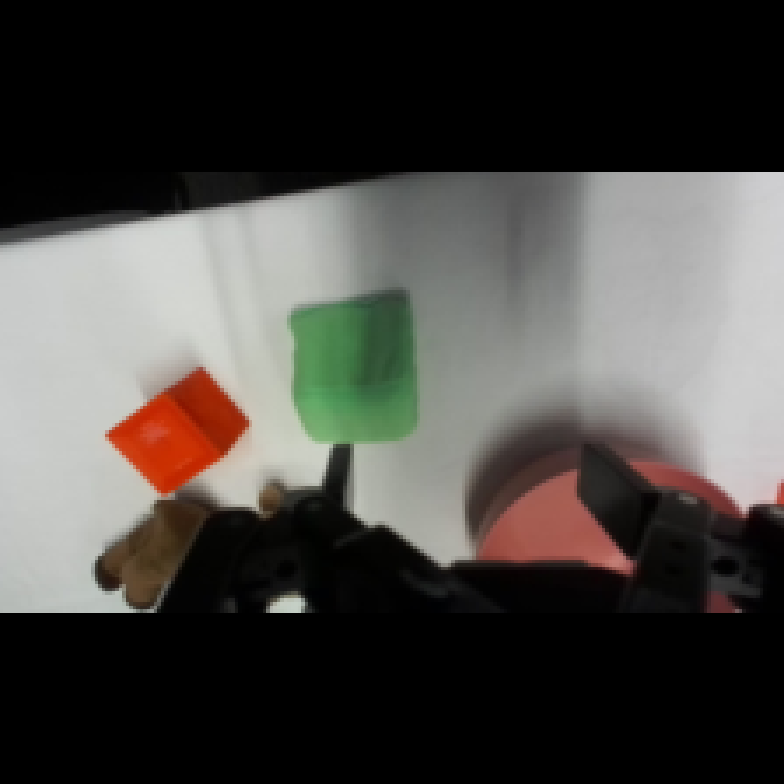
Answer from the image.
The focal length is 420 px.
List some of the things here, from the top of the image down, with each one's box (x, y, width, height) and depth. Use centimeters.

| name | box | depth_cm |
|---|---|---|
| green cloth block | [290, 294, 126, 150] | 25.8 |
| orange cube | [108, 371, 140, 123] | 26.8 |
| pink round plate | [480, 452, 262, 122] | 32.7 |
| brown teddy bear | [94, 486, 190, 123] | 30.8 |

